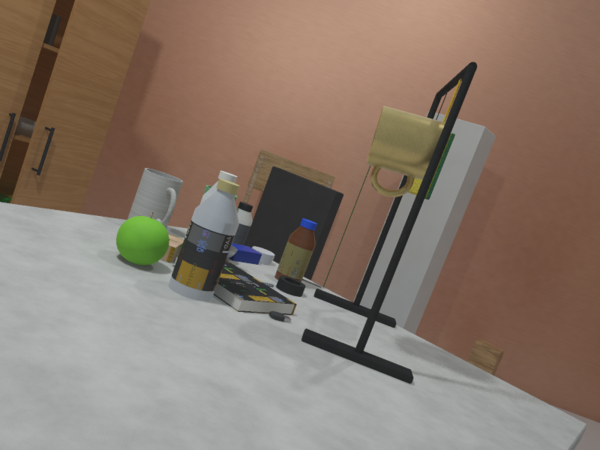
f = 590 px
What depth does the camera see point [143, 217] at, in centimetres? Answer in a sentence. Relative to the camera, point [143, 217] sits at a depth of 87 centimeters.
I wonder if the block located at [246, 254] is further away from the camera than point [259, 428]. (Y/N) Y
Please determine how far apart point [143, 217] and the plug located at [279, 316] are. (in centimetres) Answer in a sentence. Point [143, 217] and the plug located at [279, 316] sit about 25 centimeters from each other.
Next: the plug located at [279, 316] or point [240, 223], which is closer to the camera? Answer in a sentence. Comparing the plug located at [279, 316] with point [240, 223], the nearer to the camera is the plug located at [279, 316].
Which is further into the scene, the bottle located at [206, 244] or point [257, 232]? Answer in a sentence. Of the bottle located at [206, 244] and point [257, 232], the one with the larger depth is point [257, 232].
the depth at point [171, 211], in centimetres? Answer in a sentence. The distance from the camera to point [171, 211] comes out to 108 centimeters.
